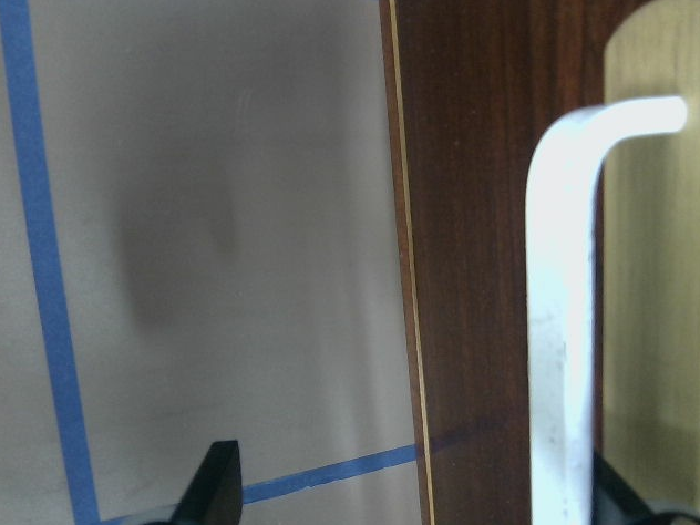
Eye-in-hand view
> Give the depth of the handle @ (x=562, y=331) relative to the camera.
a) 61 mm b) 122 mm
b
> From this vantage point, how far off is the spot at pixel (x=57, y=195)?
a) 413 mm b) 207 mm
b
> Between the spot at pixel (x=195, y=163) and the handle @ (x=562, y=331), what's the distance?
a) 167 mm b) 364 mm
a
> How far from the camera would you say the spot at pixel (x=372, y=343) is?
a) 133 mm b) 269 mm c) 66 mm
b
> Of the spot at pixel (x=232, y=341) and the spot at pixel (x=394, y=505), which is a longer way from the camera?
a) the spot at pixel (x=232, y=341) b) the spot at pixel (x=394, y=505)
b
